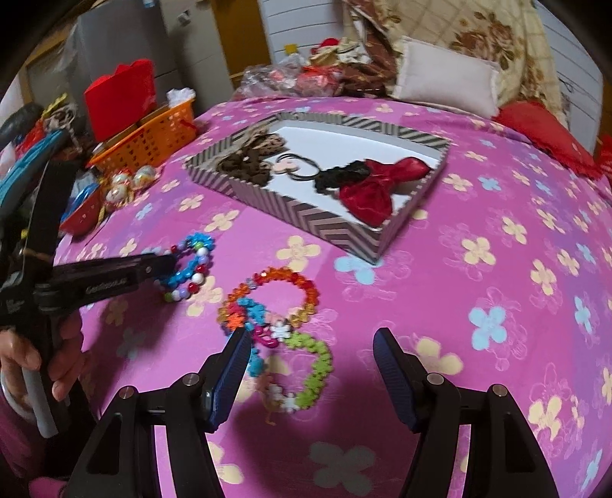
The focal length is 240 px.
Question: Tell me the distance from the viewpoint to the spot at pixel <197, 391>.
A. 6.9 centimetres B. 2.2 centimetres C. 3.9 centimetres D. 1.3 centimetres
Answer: A.

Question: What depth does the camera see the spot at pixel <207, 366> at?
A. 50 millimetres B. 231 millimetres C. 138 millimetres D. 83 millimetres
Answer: D.

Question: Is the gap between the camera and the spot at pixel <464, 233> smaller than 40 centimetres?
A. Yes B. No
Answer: A.

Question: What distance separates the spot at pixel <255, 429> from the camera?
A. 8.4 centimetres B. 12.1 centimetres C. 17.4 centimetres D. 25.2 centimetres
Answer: B.

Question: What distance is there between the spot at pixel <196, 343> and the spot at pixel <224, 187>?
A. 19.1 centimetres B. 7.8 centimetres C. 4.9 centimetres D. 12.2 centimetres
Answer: A.

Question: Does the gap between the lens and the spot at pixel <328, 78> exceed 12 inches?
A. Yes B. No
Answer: A.

